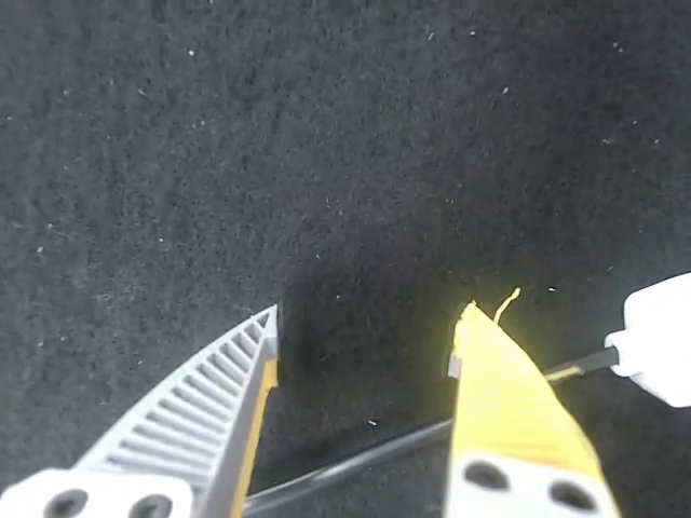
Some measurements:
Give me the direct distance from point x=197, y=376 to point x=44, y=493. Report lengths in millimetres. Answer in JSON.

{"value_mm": 33}

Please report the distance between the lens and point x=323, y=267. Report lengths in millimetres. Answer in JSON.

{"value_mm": 135}

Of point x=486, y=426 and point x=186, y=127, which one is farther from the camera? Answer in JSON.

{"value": "point x=186, y=127"}

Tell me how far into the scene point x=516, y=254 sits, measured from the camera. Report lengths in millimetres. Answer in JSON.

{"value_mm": 138}

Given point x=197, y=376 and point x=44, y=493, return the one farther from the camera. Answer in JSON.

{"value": "point x=197, y=376"}

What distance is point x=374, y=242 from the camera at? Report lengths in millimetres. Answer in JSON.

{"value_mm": 136}

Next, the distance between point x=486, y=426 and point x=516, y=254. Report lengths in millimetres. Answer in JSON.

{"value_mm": 63}

